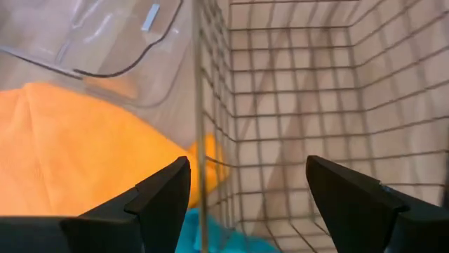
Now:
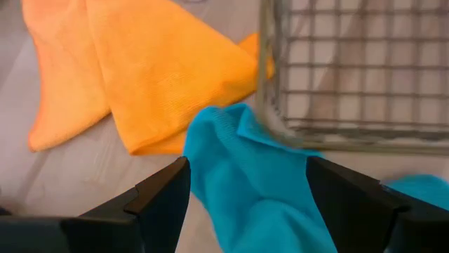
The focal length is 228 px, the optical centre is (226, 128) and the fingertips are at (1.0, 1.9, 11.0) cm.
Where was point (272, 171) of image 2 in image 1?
out of view
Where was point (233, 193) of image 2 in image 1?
out of view
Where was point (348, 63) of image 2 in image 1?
[292, 159]
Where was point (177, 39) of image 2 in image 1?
[130, 153]
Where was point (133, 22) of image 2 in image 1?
[84, 139]
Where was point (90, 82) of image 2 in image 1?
[33, 202]
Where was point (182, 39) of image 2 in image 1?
[134, 153]
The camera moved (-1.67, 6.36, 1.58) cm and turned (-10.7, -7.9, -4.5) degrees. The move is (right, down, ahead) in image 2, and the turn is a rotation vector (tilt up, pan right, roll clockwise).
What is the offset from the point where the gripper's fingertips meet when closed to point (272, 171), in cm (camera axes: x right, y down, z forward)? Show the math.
In image 1: out of view, so can't triangulate
Estimated depth ≈ 21.5 cm
Right of the camera = (x - centre x) · depth / focal length = (272 - 226) · 21.5 / 228 = 4.3 cm
Down from the camera = (y - centre y) · depth / focal length = (171 - 128) · 21.5 / 228 = 4.1 cm
Offset = (right, down, depth) - fingertips = (4.3, 4.1, 21.5) - (1.0, 1.9, 11.0) = (3.3, 2.2, 10.5) cm
Between the fingers? no
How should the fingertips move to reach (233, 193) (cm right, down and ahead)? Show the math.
In image 1: out of view, so can't triangulate
Estimated depth ≈ 21.9 cm
Right of the camera = (x - centre x) · depth / focal length = (233 - 226) · 21.9 / 228 = 0.7 cm
Down from the camera = (y - centre y) · depth / focal length = (193 - 128) · 21.9 / 228 = 6.2 cm
Offset = (right, down, depth) - fingertips = (0.7, 6.2, 21.9) - (1.0, 1.9, 11.0) = (-0.3, 4.3, 10.9) cm
Between the fingers? no
